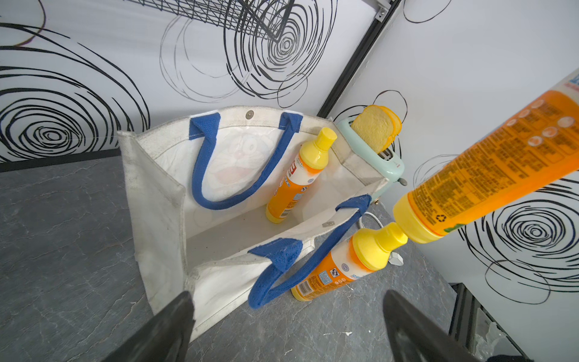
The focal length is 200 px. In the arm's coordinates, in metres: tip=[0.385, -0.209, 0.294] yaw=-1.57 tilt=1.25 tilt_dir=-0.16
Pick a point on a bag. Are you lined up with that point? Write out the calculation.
Bag: pixel (172, 184)
Where the gripper would land if lowered vertically: (199, 356)
Offset right in the picture ≈ -0.076 m
Offset up in the picture ≈ 0.080 m
Picture right, in the arm's axes = (cos(yaw), sin(yaw)) = (cos(-1.57), sin(-1.57)) = (0.001, -1.000)
Picture up, in the arm's axes = (-sin(yaw), cos(yaw)) = (1.000, 0.001)
Move = offset right × picture right + offset up × picture up = -0.076 × (0.001, -1.000) + 0.080 × (1.000, 0.001) = (0.080, 0.076) m
Goal = tip + move = (0.385, -0.209) + (0.080, 0.076) = (0.465, -0.133) m
Distance to move = √(0.080² + 0.076²) = 0.110 m
Lined up (within 0.02 m)? 0.110 ≥ 0.02, so no
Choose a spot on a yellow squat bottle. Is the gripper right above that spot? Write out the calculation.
Yellow squat bottle: pixel (310, 161)
Where the gripper would land if lowered vertically: (199, 356)
Offset right in the picture ≈ 0.086 m
Offset up in the picture ≈ 0.224 m
Picture right, in the arm's axes = (cos(yaw), sin(yaw)) = (cos(-1.57), sin(-1.57)) = (0.001, -1.000)
Picture up, in the arm's axes = (-sin(yaw), cos(yaw)) = (1.000, 0.001)
Move = offset right × picture right + offset up × picture up = 0.086 × (0.001, -1.000) + 0.224 × (1.000, 0.001) = (0.224, -0.086) m
Goal = tip + move = (0.385, -0.209) + (0.224, -0.086) = (0.609, -0.295) m
Distance to move = √(0.224² + (-0.086)²) = 0.240 m
Lined up (within 0.02 m)? 0.240 ≥ 0.02, so no
